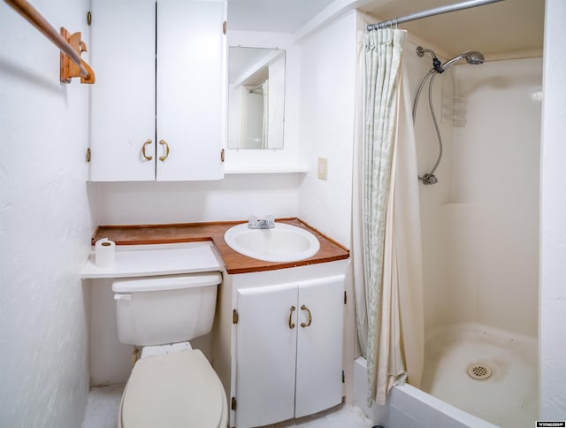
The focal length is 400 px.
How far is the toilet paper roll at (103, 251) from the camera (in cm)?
180.0
